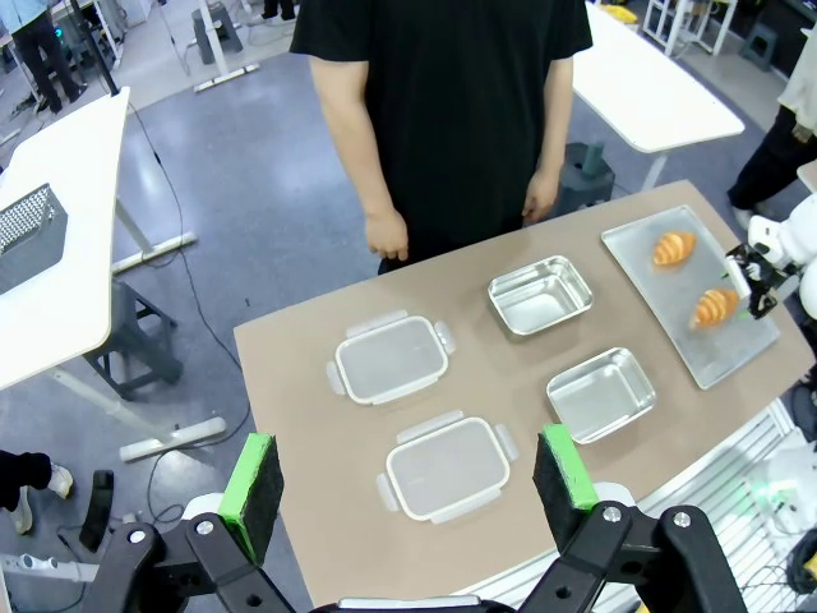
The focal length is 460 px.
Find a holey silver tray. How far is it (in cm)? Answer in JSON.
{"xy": [712, 351], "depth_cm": 82.2}
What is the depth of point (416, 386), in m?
0.80
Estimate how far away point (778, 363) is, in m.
0.80
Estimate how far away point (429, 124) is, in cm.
76.3
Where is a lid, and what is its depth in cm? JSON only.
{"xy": [449, 466], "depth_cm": 74.0}
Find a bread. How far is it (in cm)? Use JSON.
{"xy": [677, 245], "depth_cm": 90.0}
